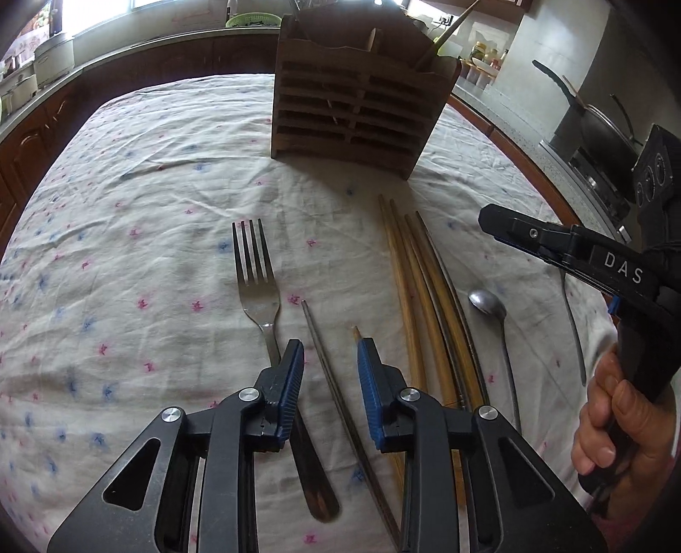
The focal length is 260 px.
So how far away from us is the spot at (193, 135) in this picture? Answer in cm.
22.9 centimeters
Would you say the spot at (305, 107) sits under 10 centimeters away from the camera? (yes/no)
no
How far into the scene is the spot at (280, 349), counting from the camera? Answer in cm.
13.6 centimeters
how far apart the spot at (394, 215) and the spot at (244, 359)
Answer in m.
0.160 meters
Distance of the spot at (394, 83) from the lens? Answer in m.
0.165 meters
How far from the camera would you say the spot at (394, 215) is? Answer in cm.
21.0 centimeters
